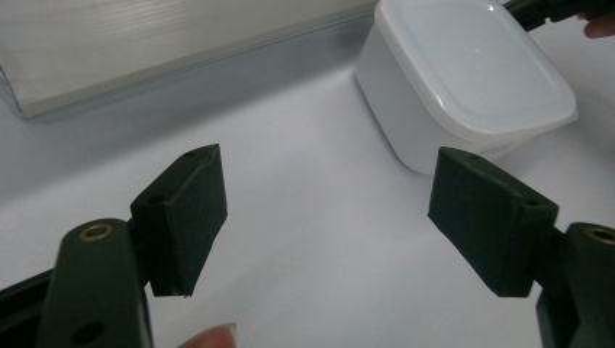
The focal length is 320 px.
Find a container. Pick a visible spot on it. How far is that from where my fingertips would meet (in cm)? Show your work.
Where the fingertips would meet: at (321, 160), depth: about 10.8 cm
Container: at (466, 90), depth: about 18.4 cm
Ahead = object depth - fingertip depth = 18.4 - 10.8 = 7.6 cm
Right of the fingertips: about 8.8 cm
Down from the fingertips: about -4.5 cm
Distance = sqrt(ahead^2 + right^2 + down^2) = sqrt(7.6^2 + 8.8^2 + (-4.5)^2) = 12.5 cm
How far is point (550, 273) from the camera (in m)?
0.072
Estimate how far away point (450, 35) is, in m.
0.205
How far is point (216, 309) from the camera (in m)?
0.156
